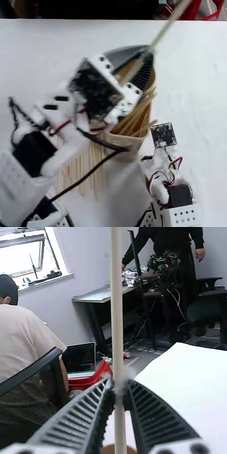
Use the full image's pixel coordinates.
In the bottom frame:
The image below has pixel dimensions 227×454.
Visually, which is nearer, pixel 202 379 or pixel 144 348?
pixel 202 379

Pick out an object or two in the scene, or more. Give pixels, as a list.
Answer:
- chopstick (116,298)

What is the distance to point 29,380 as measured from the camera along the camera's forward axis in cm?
58.7

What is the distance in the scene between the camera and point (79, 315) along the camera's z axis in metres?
2.380

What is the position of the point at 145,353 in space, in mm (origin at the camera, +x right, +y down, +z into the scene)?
(350, 143, 2315)

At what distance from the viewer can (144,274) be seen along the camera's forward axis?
2.254 metres

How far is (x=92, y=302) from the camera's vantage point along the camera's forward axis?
7.350 feet

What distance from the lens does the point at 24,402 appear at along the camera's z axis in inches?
23.47

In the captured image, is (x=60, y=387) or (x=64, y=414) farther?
(x=60, y=387)

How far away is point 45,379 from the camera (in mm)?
625

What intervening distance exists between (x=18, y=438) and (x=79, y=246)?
2086mm

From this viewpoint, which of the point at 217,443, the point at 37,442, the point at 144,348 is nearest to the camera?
the point at 37,442

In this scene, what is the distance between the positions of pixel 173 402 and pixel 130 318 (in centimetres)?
226.8

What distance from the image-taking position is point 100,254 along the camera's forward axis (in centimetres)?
244.6

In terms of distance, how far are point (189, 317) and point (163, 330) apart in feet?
2.398

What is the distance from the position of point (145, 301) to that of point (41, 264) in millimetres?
1092

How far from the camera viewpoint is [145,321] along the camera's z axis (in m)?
2.458

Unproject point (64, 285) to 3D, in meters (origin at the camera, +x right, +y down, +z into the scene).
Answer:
(-0.497, -0.562, 2.227)
